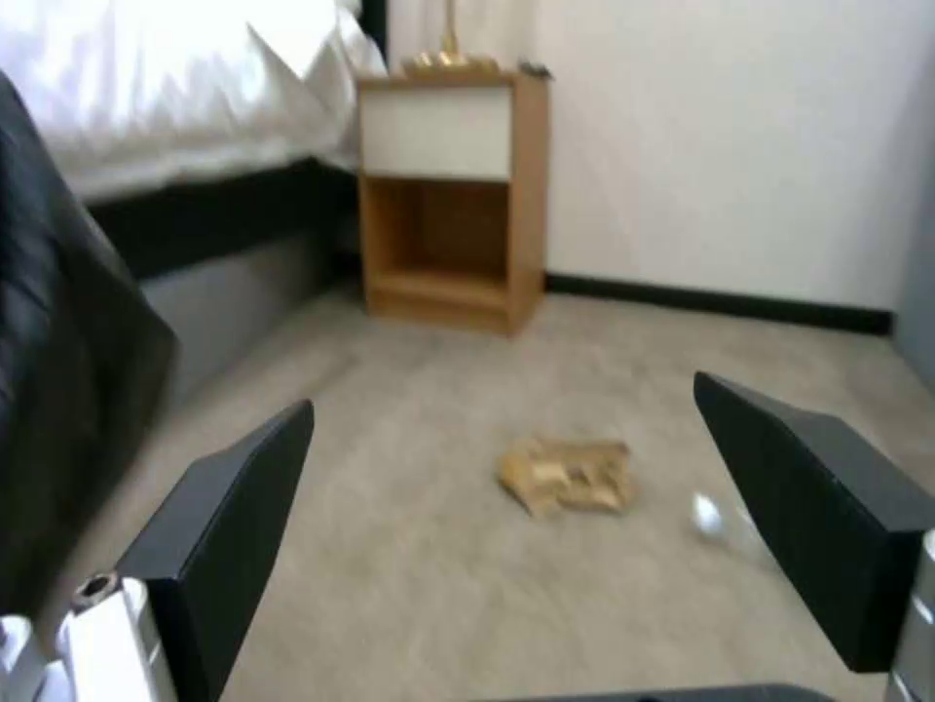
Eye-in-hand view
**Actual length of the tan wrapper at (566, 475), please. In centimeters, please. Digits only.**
17.6

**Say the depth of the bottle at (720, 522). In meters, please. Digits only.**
0.577

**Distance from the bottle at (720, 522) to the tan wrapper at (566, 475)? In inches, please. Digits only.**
7.4

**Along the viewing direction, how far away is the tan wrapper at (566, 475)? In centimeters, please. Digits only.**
64.7

